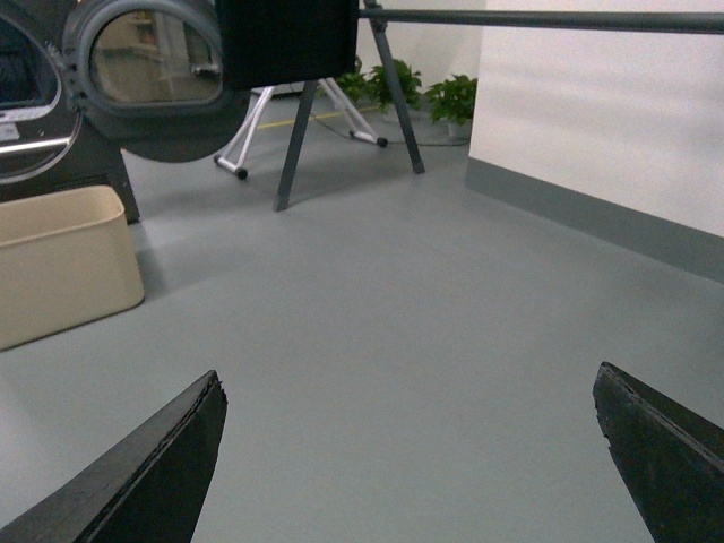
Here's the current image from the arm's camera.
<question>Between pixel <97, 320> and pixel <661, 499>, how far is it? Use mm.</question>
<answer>I'd say 1116 mm.</answer>
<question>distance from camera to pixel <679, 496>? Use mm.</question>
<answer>Maybe 76 mm.</answer>
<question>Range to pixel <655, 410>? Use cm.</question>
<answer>Looks like 8.1 cm.</answer>
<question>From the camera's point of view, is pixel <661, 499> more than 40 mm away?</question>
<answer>yep</answer>
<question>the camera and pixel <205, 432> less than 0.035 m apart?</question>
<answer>nope</answer>
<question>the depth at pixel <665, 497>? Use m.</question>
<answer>It's roughly 0.079 m from the lens.</answer>
